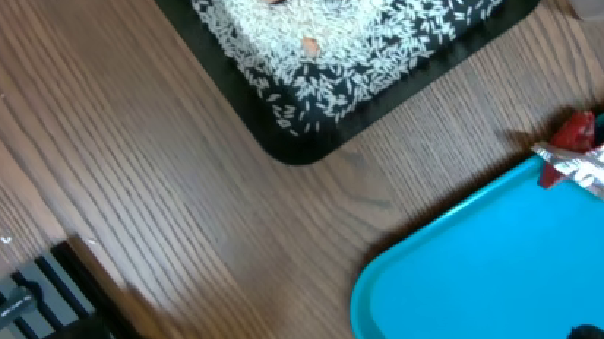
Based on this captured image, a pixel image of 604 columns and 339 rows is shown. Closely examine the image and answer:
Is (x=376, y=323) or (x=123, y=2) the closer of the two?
(x=123, y=2)

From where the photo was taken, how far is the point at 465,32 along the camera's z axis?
291 mm

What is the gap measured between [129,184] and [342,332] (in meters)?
0.180

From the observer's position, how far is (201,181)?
0.325m

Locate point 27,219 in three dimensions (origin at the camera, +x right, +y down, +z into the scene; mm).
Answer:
(-188, 35, 340)

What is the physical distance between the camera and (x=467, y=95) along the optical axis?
0.302 metres

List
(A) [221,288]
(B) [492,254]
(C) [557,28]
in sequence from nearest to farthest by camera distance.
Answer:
(C) [557,28] < (B) [492,254] < (A) [221,288]

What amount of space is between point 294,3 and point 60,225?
21.9 centimetres

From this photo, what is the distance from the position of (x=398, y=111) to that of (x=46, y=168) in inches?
9.40

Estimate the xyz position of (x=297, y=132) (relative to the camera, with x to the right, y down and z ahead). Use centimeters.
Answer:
(-0.2, -2.4, 31.1)

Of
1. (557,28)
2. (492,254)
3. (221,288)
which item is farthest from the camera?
(221,288)

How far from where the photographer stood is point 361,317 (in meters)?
0.324

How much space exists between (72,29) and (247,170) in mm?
142

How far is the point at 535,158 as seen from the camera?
292mm

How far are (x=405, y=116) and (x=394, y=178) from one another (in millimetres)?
42

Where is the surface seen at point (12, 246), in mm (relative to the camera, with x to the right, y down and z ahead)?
(-201, 54, 344)

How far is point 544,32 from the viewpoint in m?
0.290

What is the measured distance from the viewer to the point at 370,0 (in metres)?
0.292

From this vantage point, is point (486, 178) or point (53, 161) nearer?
point (486, 178)

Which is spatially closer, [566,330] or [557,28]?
[557,28]

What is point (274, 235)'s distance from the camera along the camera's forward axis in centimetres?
32.8

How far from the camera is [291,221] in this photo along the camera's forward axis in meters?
0.326

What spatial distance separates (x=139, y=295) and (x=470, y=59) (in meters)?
0.278
